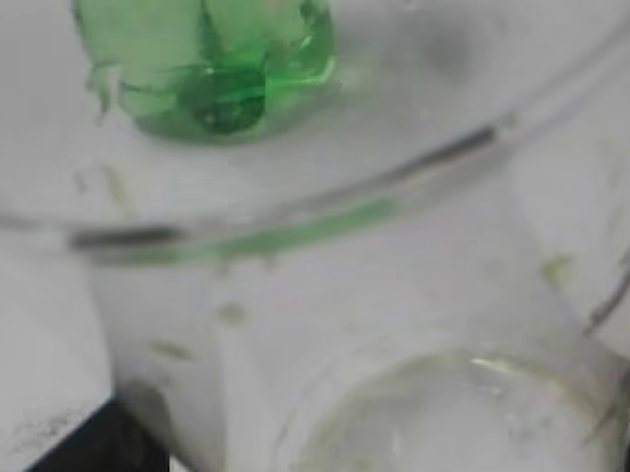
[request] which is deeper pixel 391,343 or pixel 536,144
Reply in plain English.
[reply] In terms of distance to the camera, between pixel 391,343 and pixel 536,144 the larger belongs to pixel 536,144.
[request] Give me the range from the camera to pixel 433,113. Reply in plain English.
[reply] Pixel 433,113 appears at a camera distance of 20.8cm.
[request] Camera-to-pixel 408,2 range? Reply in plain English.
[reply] Relative to the camera, pixel 408,2 sits at a depth of 24.4cm.
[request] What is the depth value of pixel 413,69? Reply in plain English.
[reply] Pixel 413,69 sits 22.2cm from the camera.
